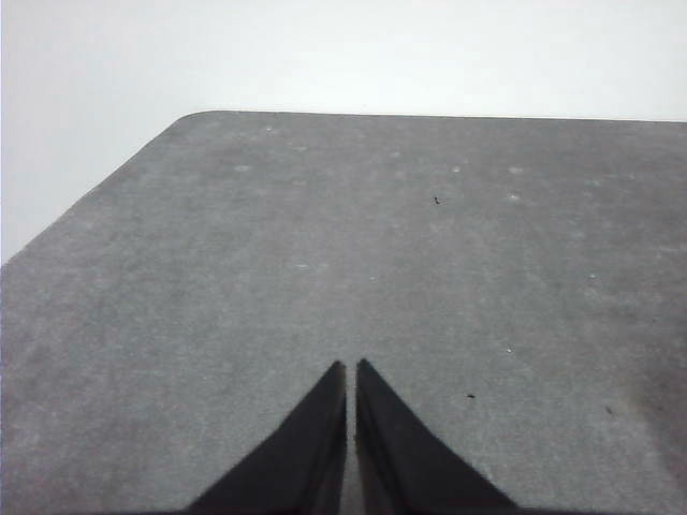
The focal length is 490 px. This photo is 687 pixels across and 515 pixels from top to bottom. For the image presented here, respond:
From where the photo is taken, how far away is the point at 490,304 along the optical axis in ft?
1.113

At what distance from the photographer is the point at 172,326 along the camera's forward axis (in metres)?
0.318

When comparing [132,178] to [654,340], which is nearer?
[654,340]

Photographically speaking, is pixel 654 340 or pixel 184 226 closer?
pixel 654 340

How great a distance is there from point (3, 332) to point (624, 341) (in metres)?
0.393

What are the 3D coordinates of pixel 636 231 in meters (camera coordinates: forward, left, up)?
(0.427, -0.248, 0.024)

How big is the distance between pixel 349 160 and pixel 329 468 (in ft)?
1.640

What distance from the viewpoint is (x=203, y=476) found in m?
0.228

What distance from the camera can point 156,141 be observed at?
620 millimetres

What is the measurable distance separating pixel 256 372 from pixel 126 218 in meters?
0.241

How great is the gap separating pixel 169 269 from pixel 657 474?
0.331 metres

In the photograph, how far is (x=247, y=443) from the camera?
0.243 m

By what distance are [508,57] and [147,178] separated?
0.494m

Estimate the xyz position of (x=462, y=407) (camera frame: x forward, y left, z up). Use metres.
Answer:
(0.263, -0.059, -0.080)

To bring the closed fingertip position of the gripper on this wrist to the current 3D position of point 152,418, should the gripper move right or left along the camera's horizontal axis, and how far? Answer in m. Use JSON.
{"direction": "left", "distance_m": 0.105}

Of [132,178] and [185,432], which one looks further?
[132,178]

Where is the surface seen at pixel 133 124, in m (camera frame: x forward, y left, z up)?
(0.741, 0.330, 0.202)

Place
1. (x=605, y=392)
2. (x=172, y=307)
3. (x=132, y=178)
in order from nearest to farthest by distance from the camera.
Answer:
1. (x=605, y=392)
2. (x=172, y=307)
3. (x=132, y=178)

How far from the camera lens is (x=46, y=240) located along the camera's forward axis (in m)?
0.409

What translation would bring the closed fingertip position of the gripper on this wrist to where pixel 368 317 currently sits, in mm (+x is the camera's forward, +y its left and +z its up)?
(203, -10, -10)

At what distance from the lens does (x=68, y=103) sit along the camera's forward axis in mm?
722

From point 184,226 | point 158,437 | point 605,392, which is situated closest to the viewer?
point 158,437

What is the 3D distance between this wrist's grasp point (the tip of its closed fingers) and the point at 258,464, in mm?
48

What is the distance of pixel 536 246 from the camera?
1.329 ft

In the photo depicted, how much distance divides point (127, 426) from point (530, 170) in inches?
18.39

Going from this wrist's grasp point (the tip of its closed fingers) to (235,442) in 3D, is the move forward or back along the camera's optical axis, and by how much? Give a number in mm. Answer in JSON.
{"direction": "forward", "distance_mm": 121}

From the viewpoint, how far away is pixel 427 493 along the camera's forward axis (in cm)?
7.0
